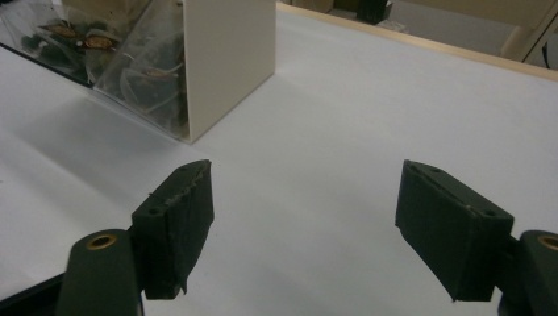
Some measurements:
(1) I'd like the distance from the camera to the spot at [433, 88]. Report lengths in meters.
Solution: 0.286 m
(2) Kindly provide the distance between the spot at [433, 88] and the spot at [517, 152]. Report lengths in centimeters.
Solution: 9.3 cm
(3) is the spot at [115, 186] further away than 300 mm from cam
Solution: No
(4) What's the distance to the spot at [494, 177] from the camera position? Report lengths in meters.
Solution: 0.212 m
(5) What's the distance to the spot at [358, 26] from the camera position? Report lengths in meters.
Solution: 0.414 m
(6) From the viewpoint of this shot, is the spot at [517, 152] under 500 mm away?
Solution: Yes
